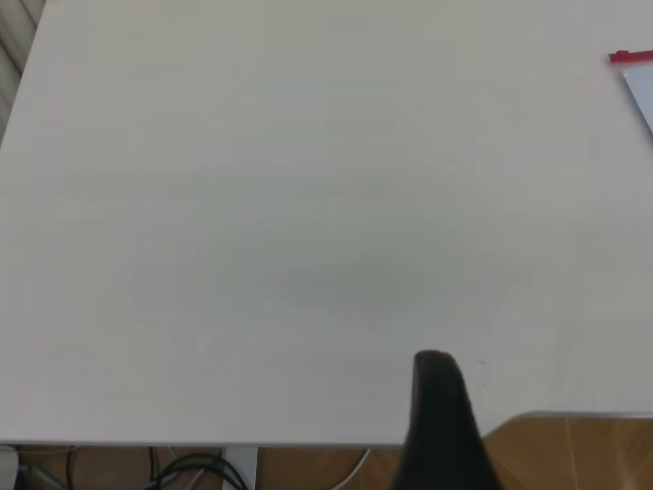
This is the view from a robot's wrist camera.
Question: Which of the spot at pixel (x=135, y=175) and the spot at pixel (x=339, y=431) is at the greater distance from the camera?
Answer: The spot at pixel (x=135, y=175) is deeper.

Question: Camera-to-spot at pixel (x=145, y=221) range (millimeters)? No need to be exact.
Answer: Approximately 517 millimeters.

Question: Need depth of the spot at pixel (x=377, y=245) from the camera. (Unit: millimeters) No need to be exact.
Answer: 505 millimeters, roughly.

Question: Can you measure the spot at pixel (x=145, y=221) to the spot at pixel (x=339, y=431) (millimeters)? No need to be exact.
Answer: It comes to 233 millimeters.

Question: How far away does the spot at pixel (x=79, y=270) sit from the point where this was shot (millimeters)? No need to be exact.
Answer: That's 498 millimeters.

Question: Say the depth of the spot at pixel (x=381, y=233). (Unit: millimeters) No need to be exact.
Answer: It's 511 millimeters away.

